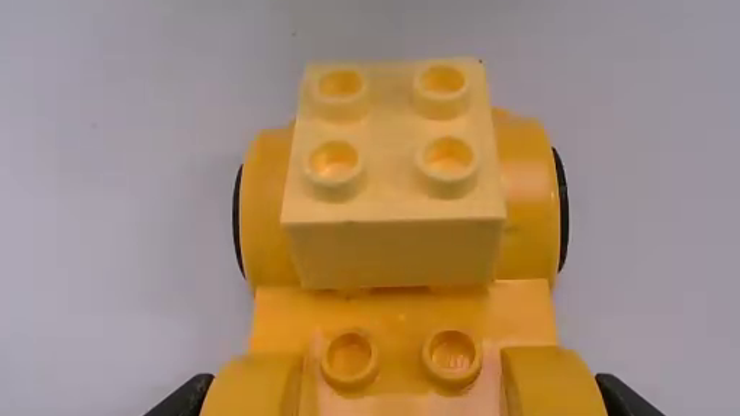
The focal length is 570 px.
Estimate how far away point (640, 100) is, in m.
0.147
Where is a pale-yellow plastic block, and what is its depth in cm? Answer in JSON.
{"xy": [392, 202], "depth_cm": 8.2}
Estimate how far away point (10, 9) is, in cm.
19.2
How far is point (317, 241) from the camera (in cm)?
8.4
